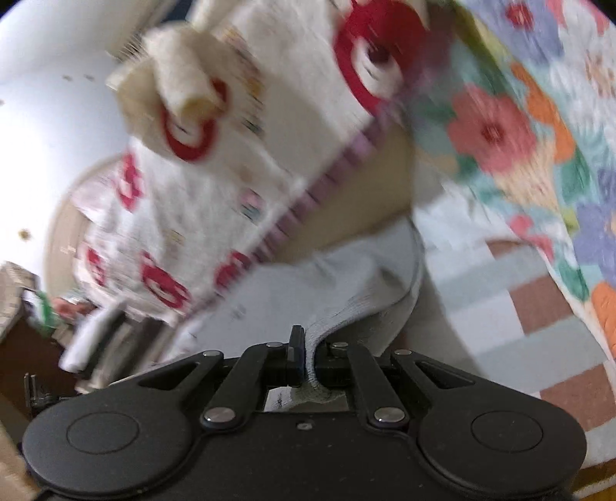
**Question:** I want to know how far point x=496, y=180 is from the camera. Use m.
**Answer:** About 0.402 m.

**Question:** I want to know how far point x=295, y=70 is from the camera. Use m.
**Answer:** About 0.453 m.

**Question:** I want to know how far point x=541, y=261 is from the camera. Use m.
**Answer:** About 0.250 m.

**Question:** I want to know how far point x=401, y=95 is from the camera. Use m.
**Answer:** About 0.387 m.

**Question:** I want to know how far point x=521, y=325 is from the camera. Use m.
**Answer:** About 0.222 m.

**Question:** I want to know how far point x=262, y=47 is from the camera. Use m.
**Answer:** About 0.447 m.

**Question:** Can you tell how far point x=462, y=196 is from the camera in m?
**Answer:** About 0.439 m.

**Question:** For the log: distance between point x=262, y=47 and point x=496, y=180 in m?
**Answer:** About 0.512 m.

